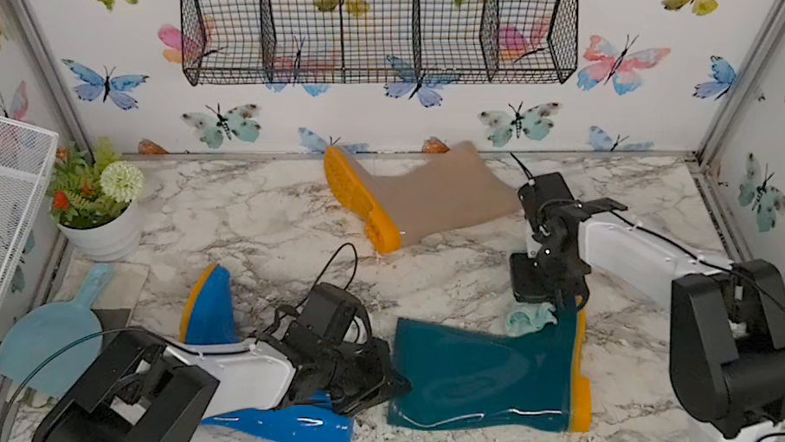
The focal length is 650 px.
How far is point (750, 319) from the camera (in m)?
0.592
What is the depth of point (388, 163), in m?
1.231
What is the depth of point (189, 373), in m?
0.509
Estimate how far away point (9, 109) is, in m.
1.028
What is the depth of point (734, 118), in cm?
117.4
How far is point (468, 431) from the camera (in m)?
0.896
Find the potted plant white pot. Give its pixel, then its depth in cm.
(113, 237), 102.0 cm
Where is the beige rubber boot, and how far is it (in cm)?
(395, 213), 107.1 cm
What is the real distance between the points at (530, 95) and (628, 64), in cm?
17.0
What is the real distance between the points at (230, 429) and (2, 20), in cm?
70.4
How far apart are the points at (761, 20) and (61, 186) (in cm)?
111.4
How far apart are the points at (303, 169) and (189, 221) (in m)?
0.227
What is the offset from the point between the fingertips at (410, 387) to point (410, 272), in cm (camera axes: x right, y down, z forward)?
1.1, -14.7, 16.4
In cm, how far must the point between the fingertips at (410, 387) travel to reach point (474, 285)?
22.3
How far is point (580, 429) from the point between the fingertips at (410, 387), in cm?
23.5
